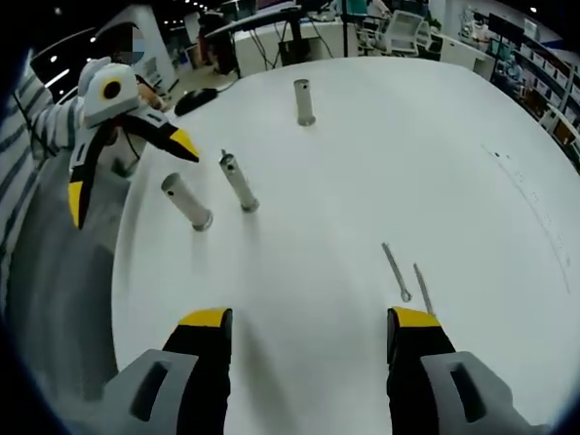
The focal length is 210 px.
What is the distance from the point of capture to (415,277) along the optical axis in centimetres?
13.9

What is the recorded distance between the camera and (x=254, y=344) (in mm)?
134

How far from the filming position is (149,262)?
0.19m

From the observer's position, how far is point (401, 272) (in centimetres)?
14.4

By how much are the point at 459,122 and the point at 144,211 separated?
20.32 inches

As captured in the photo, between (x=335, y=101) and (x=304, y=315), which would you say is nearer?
(x=304, y=315)

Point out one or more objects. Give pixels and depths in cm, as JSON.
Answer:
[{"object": "loose cotter pins", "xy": [399, 275], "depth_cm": 14.3}]

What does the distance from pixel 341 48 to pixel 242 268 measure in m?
2.09

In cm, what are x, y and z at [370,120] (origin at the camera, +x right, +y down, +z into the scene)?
(11.3, -13.9, 25.6)

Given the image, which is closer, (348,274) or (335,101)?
(348,274)

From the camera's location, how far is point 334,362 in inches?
4.64

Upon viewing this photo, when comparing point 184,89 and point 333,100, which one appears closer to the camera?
point 333,100

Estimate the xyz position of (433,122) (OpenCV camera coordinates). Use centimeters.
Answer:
(22.2, -15.1, 24.2)

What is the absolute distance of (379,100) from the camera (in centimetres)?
28.7

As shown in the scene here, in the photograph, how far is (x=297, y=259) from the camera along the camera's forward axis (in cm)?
16.6

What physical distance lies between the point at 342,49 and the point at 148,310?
7.086 ft

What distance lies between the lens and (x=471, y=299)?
0.374 ft

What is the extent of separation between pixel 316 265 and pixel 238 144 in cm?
19.8
